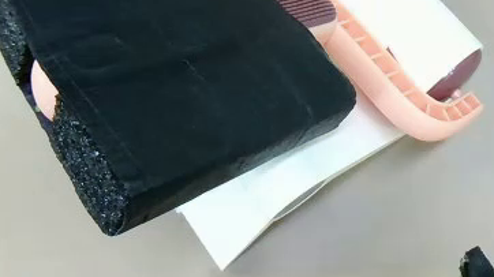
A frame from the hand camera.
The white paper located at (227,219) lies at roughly 8.5 inches from the camera.
